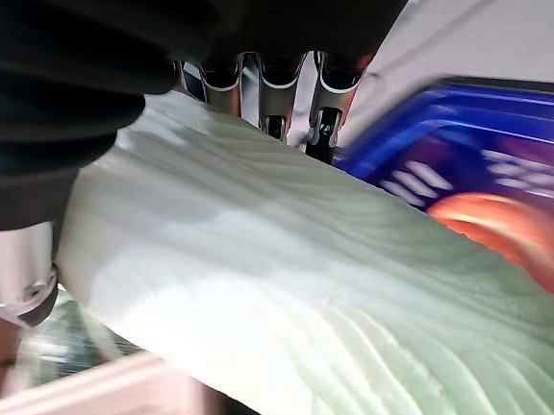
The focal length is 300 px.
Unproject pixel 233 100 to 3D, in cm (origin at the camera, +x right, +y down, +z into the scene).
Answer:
(-1.8, -4.4, 12.8)

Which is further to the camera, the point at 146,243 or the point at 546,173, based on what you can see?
the point at 546,173

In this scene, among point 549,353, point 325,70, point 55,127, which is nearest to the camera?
point 55,127

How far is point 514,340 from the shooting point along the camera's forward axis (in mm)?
86

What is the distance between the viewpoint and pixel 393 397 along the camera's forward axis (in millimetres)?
90

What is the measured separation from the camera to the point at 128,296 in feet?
0.298

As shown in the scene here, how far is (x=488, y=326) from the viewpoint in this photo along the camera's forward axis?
8.8 centimetres

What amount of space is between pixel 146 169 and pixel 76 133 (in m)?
0.037

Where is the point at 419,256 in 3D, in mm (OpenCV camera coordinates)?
(43, 15, 95)

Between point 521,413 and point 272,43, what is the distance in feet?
0.387

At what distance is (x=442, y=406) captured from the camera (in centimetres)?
8.8

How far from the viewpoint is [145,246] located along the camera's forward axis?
3.51 inches

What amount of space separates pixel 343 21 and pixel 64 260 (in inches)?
4.01

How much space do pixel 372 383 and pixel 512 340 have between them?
0.129 ft

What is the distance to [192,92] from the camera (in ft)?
0.373

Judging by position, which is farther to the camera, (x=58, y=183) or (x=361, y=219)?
(x=361, y=219)

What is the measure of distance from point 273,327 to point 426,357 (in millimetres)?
45

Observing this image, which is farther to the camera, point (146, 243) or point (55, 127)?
point (146, 243)

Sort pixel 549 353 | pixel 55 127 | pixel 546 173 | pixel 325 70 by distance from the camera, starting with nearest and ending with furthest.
1. pixel 55 127
2. pixel 549 353
3. pixel 325 70
4. pixel 546 173

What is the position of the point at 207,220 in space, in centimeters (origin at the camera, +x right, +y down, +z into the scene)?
(-2.1, 0.4, 9.1)

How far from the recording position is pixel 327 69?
0.111m

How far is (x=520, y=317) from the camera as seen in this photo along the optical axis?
0.089 meters

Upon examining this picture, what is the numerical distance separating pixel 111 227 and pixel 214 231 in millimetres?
31
